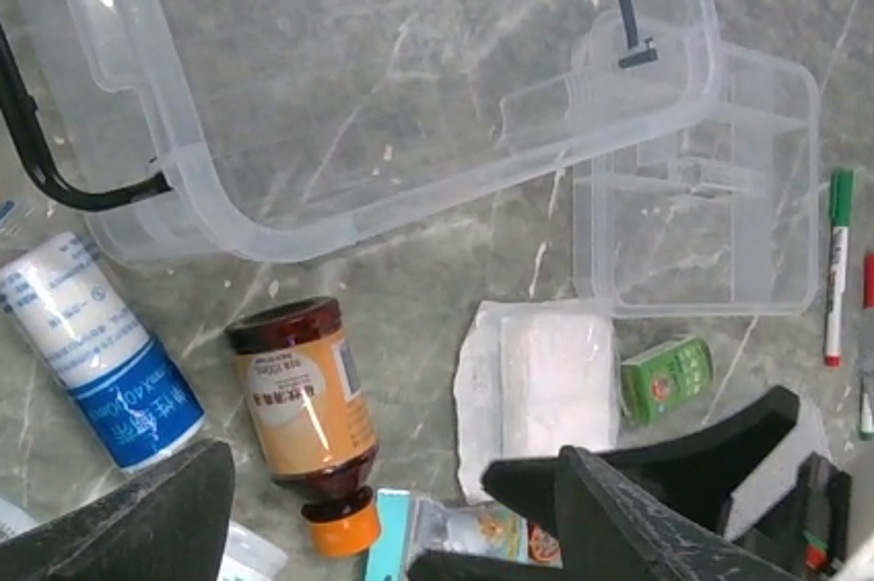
Q1. left/right distance from the fingertips to the blue-and-white tube at (x=141, y=404)
(in centimeters) Roughly is fine.
A1. 10 centimeters to the left

Q2. what's the forward distance to the blue-and-white tube at (x=141, y=404) from the fingertips along the approach axis
(in centimeters) Roughly is fine.
A2. 8 centimeters

